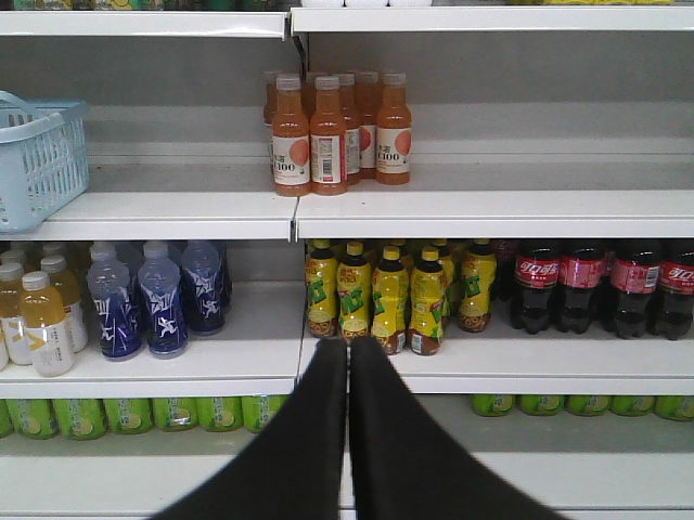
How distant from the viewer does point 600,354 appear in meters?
1.006

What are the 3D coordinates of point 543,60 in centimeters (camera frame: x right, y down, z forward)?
(39.3, -36.3, 106.9)

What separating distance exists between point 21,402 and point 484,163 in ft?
3.544

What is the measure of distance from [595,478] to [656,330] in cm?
31.2

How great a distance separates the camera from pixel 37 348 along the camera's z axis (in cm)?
91.6

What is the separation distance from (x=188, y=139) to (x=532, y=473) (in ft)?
3.188

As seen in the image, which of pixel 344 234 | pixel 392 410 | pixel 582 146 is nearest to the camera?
pixel 392 410

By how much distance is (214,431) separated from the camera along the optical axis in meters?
1.182

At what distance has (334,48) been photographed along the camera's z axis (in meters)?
1.066

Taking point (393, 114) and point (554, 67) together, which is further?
point (554, 67)

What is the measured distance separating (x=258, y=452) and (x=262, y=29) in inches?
28.76

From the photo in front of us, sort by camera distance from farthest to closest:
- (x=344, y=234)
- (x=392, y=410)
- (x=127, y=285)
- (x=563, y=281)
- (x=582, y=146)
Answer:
1. (x=582, y=146)
2. (x=563, y=281)
3. (x=127, y=285)
4. (x=344, y=234)
5. (x=392, y=410)

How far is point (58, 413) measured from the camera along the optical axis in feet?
3.719

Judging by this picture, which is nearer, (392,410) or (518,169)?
(392,410)

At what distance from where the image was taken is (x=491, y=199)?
0.915 metres

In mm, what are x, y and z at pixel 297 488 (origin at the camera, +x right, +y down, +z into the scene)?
(-6, 29, 64)

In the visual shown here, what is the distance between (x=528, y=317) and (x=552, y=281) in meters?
0.087

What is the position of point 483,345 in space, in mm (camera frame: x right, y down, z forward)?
(266, 196, 1036)

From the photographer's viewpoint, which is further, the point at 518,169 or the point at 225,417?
the point at 225,417

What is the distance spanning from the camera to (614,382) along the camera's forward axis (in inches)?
37.34

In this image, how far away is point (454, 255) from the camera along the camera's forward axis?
3.428 feet

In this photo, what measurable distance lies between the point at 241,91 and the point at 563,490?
100.3 centimetres

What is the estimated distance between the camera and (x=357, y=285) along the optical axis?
0.979 m
